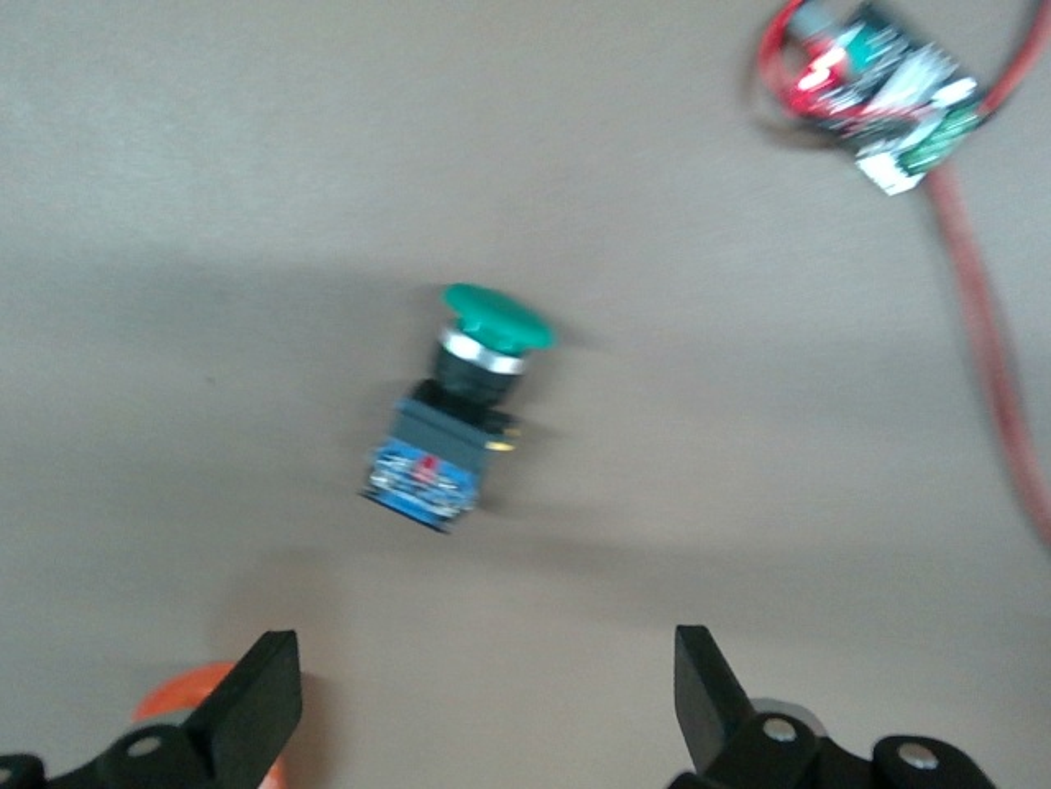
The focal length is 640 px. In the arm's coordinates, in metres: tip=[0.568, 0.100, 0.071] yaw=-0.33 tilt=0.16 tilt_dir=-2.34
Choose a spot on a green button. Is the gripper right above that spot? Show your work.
Green button: at (460, 411)
Going straight down, the gripper lands at: (517, 515)
Offset right in the picture ≈ -0.015 m
Offset up in the picture ≈ 0.048 m
Picture right, in the arm's axes = (cos(yaw), sin(yaw)) = (cos(-0.33), sin(-0.33)) = (0.946, -0.324)
Picture up, in the arm's axes = (-sin(yaw), cos(yaw)) = (0.324, 0.946)
Move = offset right × picture right + offset up × picture up = -0.015 × (0.946, -0.324) + 0.048 × (0.324, 0.946) = (0.001, 0.050) m
Goal = tip + move = (0.568, 0.100) + (0.001, 0.050) = (0.569, 0.150) m
Length of the move = √(0.001² + 0.050²) = 0.050 m
Lined up (within 0.02 m)? 0.050 ≥ 0.02, so no
